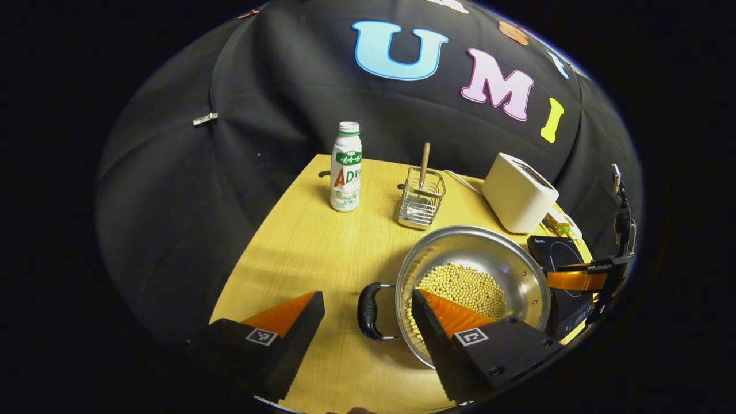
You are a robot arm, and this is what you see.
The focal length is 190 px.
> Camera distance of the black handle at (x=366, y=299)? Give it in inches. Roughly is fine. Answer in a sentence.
In camera coordinates, the black handle at (x=366, y=299) has a depth of 7 in.
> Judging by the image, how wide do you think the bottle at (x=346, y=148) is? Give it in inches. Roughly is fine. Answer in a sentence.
The estimated width of the bottle at (x=346, y=148) is 2 in.
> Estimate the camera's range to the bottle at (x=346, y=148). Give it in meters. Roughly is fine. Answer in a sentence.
Seen from the camera, the bottle at (x=346, y=148) lies at a depth of 0.30 m.
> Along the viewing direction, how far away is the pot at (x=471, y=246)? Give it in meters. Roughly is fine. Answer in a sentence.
The distance between the lens and the pot at (x=471, y=246) is 0.29 m.
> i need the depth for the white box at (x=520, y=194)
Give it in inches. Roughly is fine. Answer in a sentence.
The white box at (x=520, y=194) sits 14 in from the camera.
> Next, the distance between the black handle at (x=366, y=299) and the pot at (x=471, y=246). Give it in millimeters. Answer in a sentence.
The distance of the black handle at (x=366, y=299) from the pot at (x=471, y=246) is about 222 mm.
